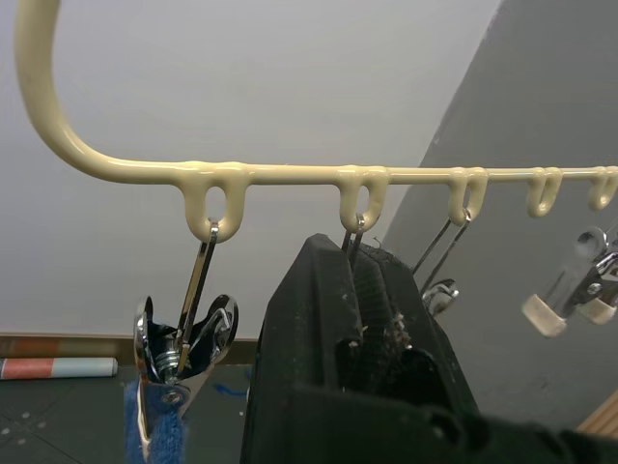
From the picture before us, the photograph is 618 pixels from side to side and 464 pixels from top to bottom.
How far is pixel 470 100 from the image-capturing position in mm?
909

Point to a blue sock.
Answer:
(169, 440)

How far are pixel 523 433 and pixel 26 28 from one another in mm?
114

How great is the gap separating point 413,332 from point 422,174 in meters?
0.07

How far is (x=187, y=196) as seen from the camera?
0.10 meters

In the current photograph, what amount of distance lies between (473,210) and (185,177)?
0.10m

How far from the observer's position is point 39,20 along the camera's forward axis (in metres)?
0.08

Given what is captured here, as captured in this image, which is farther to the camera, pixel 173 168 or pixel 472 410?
pixel 173 168

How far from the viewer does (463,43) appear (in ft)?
2.89

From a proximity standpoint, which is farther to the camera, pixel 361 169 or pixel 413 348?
pixel 361 169

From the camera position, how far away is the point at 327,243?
0.09 meters

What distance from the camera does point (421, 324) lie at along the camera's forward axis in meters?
0.07

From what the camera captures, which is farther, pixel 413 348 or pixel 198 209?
pixel 198 209

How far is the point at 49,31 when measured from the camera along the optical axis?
8.0 centimetres

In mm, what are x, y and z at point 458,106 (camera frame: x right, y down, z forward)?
(366, -313, 941)

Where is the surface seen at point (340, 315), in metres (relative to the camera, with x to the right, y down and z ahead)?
(0.005, 0.014, 0.065)

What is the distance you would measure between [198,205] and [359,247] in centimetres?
4.2

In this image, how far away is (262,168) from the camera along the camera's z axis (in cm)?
9.9
